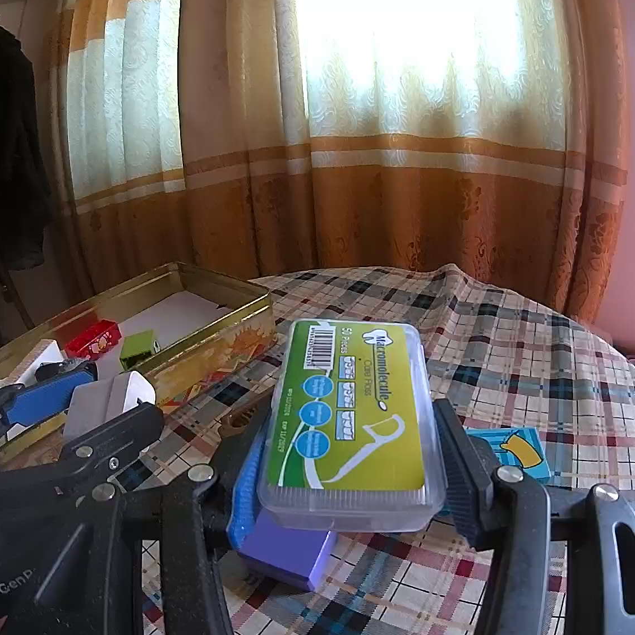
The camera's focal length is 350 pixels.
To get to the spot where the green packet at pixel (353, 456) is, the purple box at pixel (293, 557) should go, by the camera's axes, 3 cm right, 7 cm up and 4 cm back.
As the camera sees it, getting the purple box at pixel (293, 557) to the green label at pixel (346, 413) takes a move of 3 cm right, 8 cm up and 3 cm back.
